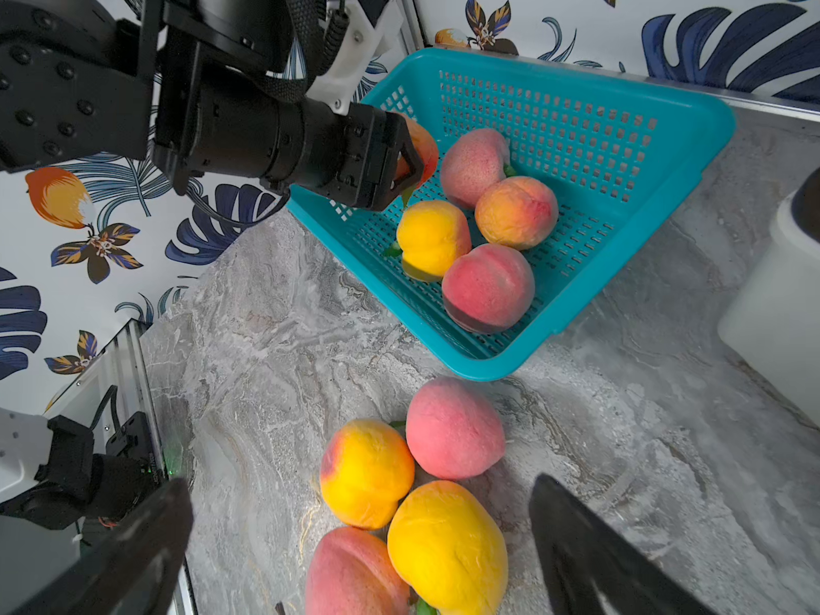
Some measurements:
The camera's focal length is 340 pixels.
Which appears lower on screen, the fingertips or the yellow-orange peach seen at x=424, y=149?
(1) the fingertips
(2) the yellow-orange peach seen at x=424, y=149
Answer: (1)
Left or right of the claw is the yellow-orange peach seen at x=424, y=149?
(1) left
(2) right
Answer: (2)
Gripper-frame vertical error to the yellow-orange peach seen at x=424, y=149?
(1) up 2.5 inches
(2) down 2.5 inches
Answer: (1)
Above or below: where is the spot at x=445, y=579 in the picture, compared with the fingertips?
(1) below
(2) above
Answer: (1)
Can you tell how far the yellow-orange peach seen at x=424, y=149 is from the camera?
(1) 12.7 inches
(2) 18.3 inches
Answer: (1)
